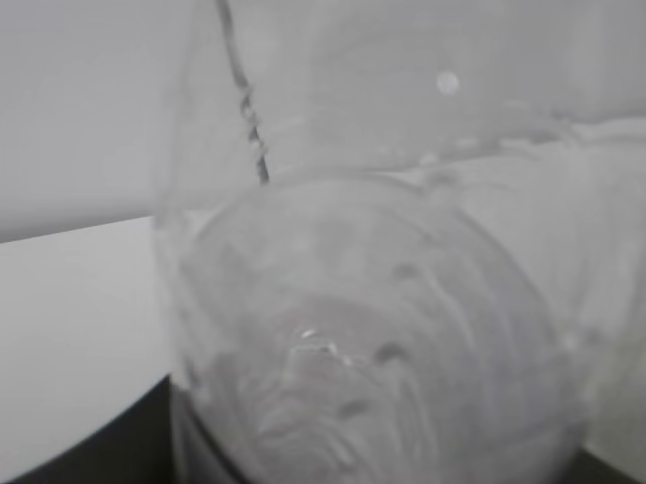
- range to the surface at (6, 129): 15.2 inches
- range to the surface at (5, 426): 11.0 inches
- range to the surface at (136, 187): 16.9 inches
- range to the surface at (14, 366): 12.3 inches
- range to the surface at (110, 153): 16.1 inches
